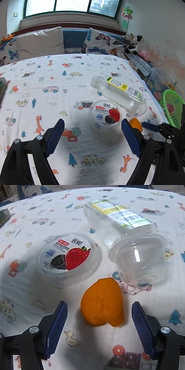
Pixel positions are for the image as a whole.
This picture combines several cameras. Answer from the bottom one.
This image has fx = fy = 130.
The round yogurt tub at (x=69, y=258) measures 85 millimeters across.
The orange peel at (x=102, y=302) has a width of 43 millimeters.
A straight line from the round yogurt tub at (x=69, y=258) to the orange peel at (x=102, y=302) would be 78 millimeters long.
